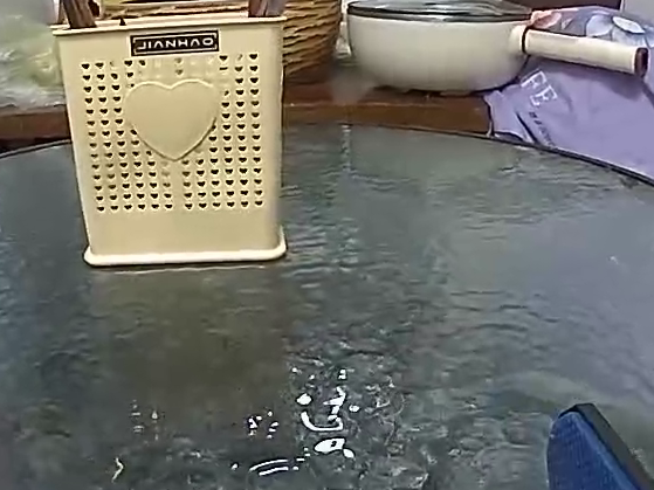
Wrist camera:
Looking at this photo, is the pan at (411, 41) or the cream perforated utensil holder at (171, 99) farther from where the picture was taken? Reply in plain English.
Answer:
Between the pan at (411, 41) and the cream perforated utensil holder at (171, 99), the one lying at greater depth is the pan.
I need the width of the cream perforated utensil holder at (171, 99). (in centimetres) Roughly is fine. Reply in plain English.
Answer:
Edge to edge, the cream perforated utensil holder at (171, 99) spans 13 cm.
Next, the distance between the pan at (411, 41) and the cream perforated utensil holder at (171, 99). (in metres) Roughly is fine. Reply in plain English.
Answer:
The cream perforated utensil holder at (171, 99) lies at a distance from the pan at (411, 41) of about 0.61 m.
